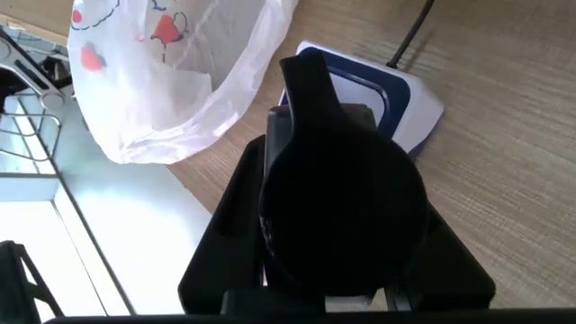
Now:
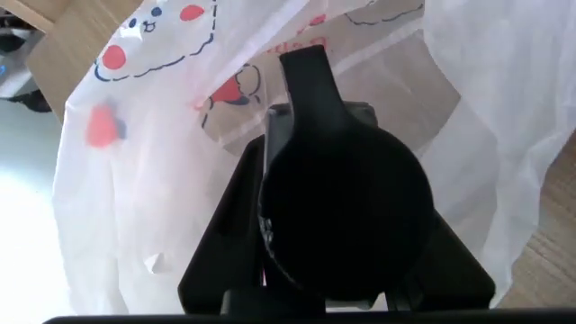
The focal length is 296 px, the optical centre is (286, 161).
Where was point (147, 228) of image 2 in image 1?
[132, 112]
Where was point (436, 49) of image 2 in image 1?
out of view
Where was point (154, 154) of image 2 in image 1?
[126, 73]
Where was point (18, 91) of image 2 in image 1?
hidden
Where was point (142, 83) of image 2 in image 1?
[100, 29]
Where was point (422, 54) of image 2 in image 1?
out of view
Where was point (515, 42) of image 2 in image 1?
out of view
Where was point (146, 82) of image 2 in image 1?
[102, 29]
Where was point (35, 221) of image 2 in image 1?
[141, 219]
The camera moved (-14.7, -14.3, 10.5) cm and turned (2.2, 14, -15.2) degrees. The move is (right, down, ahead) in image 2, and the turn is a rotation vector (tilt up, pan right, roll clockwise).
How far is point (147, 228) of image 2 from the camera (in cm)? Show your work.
Same point in image 1: (132, 112)
Lens distortion: small
Without the rotation = (132, 112) rotated by (-2.2, -14, 15.2) degrees = (49, 61)
Parallax in y = 61 − 228 = -167 px
Pixels from centre = 61 − 161 = -100 px
Depth = (focal length × move down − pixels from centre × move ahead) ÷ parallax = (296 × (-14.3) − (-100) × 10.5) ÷ (-167) = (-4232.8 − (-1050)) ÷ (-167) = -3182.8 ÷ (-167) = 19.1 cm
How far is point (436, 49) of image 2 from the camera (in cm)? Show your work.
Same point in image 1: out of view, so can't triangulate
Depth by eye ≈ 18.7 cm
